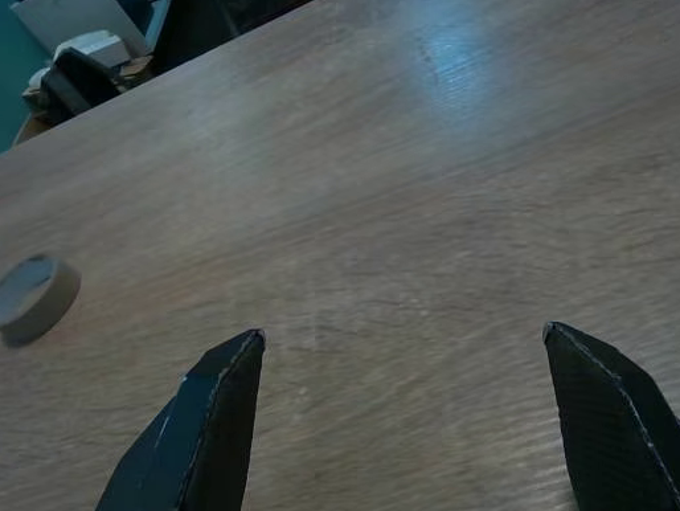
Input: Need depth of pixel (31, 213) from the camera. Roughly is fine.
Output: around 38 centimetres
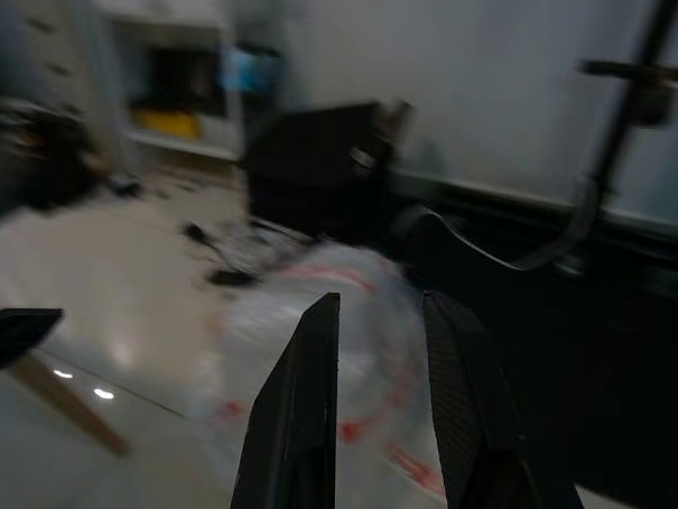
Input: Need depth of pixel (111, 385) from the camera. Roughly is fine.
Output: around 105 centimetres
